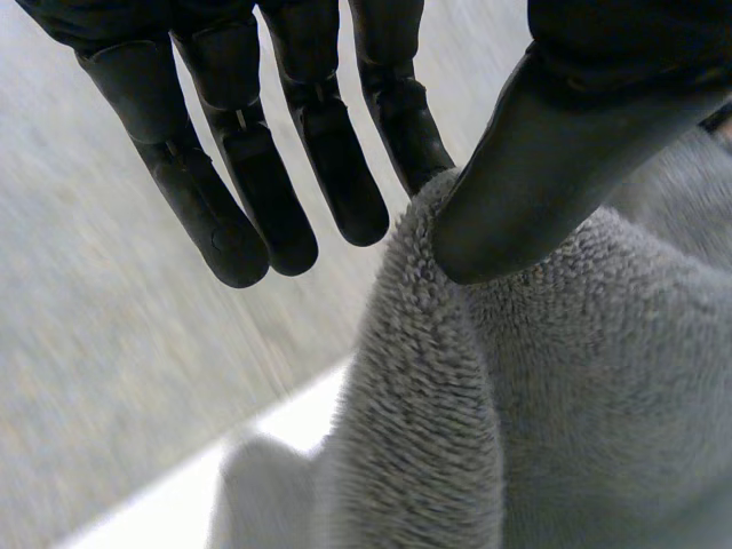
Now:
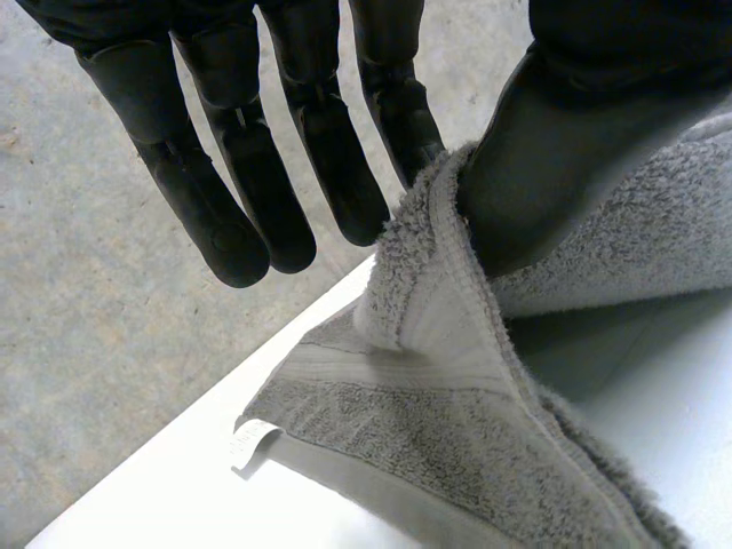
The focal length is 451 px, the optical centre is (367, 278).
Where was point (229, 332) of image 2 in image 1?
[150, 448]
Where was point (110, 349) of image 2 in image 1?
[8, 455]
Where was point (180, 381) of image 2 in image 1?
[80, 500]
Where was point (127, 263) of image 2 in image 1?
[55, 361]
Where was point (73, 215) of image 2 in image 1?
[10, 305]
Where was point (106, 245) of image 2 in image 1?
[38, 340]
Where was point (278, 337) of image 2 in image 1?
[202, 461]
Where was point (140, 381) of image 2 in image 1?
[33, 496]
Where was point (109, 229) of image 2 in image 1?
[45, 323]
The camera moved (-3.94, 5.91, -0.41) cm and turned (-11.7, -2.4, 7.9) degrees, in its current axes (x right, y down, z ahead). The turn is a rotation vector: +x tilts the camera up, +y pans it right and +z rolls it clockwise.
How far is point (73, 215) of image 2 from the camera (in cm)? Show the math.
Match in image 1: (10, 305)
Lens distortion: small
Corrected for the turn = (10, 305) rotated by (11.7, 2.4, -7.9) degrees = (41, 260)
Disparity in y = 260 - 215 = 45 px
Pixels from centre = 260 - 278 = -18 px
Depth = (focal length * move down - pixels from centre * move ahead) / disparity = (451 * 5.91 - (-18) * (-0.41)) / 45 = (2665.41 - 7.38) / 45 = 2658.03 / 45 = 59.1 cm
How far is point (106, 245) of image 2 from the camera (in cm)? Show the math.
Match in image 1: (38, 340)
Lens distortion: small
Corrected for the turn = (38, 340) rotated by (11.7, 2.4, -7.9) degrees = (76, 289)
Disparity in y = 289 - 245 = 44 px
Pixels from centre = 289 - 278 = 11 px
Depth = (focal length * move down - pixels from centre * move ahead) / disparity = (451 * 5.91 - 11 * (-0.41)) / 44 = (2665.41 - (-4.51)) / 44 = 2669.92 / 44 = 60.7 cm
